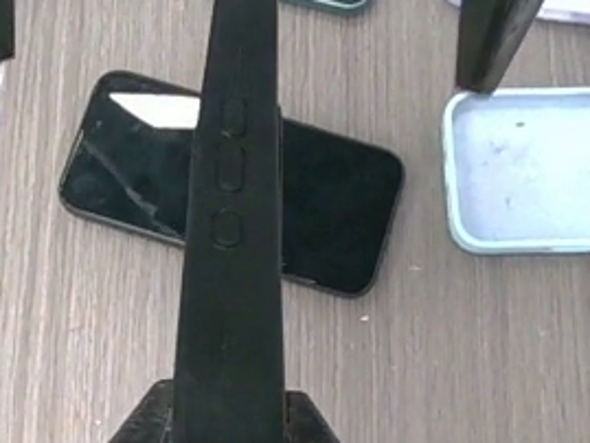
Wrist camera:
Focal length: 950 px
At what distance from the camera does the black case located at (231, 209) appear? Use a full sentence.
The camera depth at the black case located at (231, 209) is 0.129m.
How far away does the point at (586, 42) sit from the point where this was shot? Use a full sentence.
Seen from the camera, the point at (586, 42) lies at a depth of 0.464m.
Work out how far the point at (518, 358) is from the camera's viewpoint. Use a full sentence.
The range from the camera to the point at (518, 358) is 0.419m.
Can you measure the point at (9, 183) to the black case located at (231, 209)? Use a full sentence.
The black case located at (231, 209) lies at a distance from the point at (9, 183) of about 0.326m.
